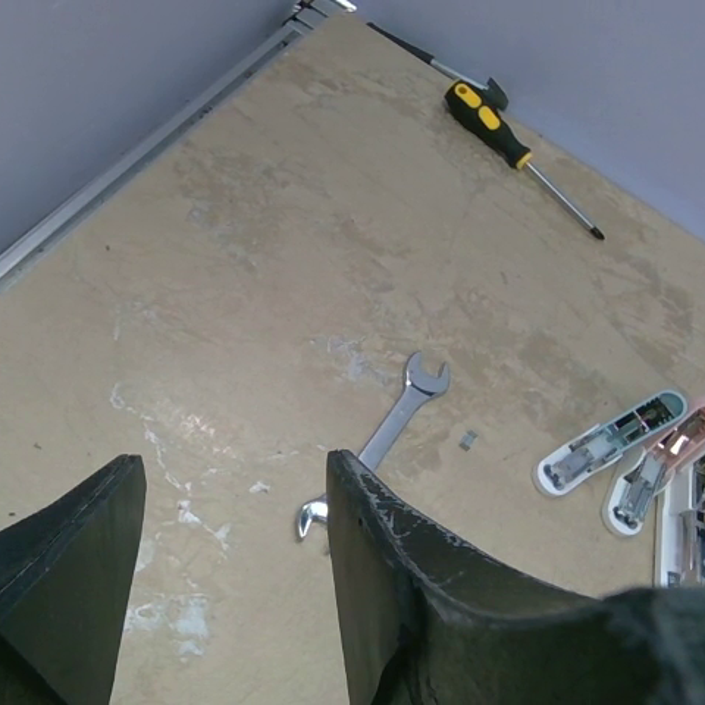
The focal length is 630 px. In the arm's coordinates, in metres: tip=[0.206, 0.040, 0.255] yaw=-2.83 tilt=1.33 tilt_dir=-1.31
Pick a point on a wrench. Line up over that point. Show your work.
Wrench: at (426, 388)
Where the gripper would land: (162, 600)
Gap right in the image ~ 0.177 m
Gap up in the image ~ 0.148 m
Image right, in the arm's axes = (cos(yaw), sin(yaw)) = (cos(-2.83), sin(-2.83)) = (-0.952, -0.307)
Image up, in the arm's axes = (-sin(yaw), cos(yaw)) = (0.307, -0.952)
Move = gap right * image right + gap up * image up = 0.177 * (-0.952, -0.307) + 0.148 * (0.307, -0.952) = (-0.123, -0.195) m
New position = tip + move = (0.206, 0.040) + (-0.123, -0.195) = (0.083, -0.155) m
Distance to move = sqrt((-0.123)**2 + (-0.195)**2) = 0.231 m
Lined up already (within 0.02 m)? 0.231 >= 0.02, so no
